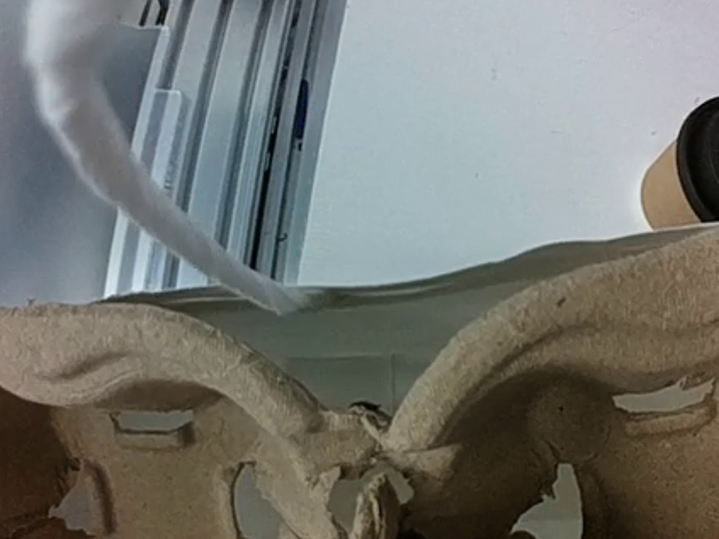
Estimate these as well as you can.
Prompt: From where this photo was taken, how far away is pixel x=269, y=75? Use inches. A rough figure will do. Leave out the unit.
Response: 15

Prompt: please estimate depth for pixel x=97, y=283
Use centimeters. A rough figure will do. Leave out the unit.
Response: 36

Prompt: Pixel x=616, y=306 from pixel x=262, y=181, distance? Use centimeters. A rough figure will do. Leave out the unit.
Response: 31

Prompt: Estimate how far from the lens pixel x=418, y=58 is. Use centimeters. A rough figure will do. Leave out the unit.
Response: 39

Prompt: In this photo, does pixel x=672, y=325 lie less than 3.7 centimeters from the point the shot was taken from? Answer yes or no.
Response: no

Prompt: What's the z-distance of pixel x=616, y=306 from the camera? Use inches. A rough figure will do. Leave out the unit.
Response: 3

